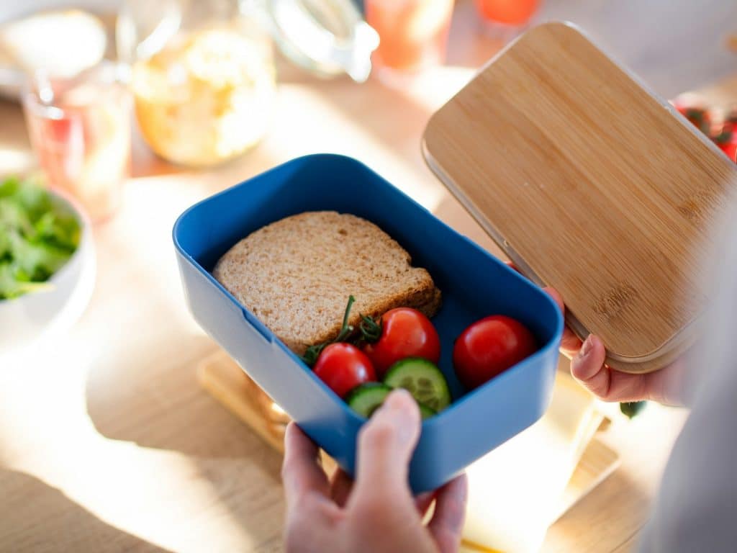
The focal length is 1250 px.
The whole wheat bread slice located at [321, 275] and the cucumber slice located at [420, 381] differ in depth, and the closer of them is the cucumber slice.
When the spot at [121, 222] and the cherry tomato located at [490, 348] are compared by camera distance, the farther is the spot at [121, 222].
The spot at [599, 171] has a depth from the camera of 603 millimeters.
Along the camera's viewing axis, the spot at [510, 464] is 630 millimeters out.
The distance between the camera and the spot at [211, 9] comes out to 881 millimeters.
